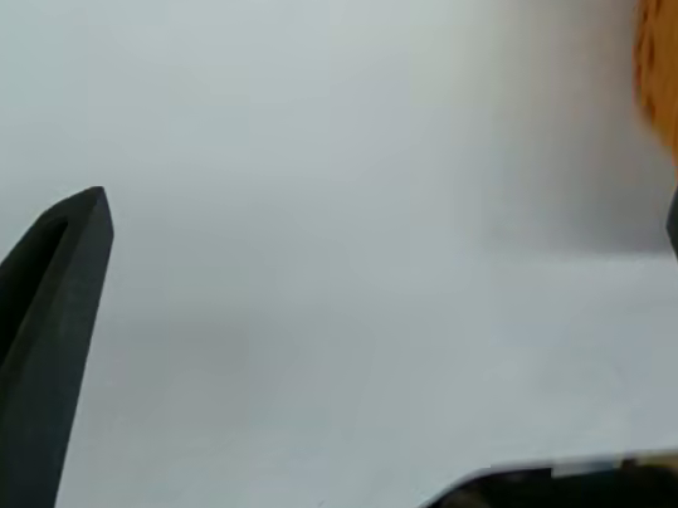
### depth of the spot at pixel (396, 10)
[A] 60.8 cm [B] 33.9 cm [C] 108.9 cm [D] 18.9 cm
[B]

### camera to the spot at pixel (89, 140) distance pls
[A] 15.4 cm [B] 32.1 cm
[B]

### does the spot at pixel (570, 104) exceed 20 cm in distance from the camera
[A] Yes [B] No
[A]

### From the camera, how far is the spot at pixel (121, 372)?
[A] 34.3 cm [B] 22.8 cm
[A]

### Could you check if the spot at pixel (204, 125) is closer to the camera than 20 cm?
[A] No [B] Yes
[A]

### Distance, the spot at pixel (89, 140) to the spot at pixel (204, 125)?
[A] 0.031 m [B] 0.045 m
[B]

